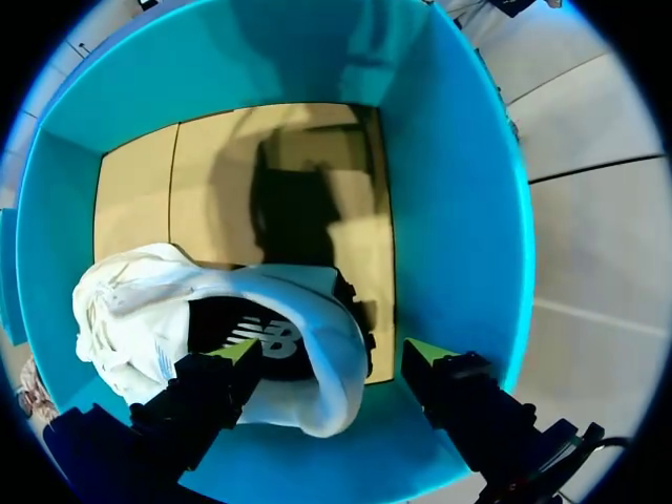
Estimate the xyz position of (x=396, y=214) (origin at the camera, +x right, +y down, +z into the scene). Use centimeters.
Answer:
(5.4, -3.7, 18.5)

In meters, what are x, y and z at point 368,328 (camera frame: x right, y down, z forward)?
(0.031, 0.065, 0.194)

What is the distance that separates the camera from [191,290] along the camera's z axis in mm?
90

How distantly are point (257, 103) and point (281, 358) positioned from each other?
227 mm

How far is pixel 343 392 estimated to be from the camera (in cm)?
6.7

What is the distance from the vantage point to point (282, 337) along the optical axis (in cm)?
14.4

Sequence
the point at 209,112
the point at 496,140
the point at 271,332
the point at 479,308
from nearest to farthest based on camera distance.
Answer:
the point at 496,140
the point at 479,308
the point at 271,332
the point at 209,112

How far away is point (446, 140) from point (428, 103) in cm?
3.3

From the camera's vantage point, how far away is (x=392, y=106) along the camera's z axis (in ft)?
0.518

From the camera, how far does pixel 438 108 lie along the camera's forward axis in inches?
3.90

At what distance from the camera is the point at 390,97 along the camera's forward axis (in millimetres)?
157

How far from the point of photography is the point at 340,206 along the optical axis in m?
0.189

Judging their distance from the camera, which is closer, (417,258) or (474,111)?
(474,111)

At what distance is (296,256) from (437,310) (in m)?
0.118

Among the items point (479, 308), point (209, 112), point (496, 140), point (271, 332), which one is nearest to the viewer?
point (496, 140)

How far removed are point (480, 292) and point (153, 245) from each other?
0.247 meters

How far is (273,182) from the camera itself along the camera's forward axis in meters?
0.181

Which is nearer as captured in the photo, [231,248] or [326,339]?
[326,339]

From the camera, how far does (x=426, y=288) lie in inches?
5.61

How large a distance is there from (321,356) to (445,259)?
9.0cm

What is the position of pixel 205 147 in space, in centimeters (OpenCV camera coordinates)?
(-12.6, -10.7, 17.1)

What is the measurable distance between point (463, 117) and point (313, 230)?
14.2 cm

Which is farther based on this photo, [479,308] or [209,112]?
[209,112]
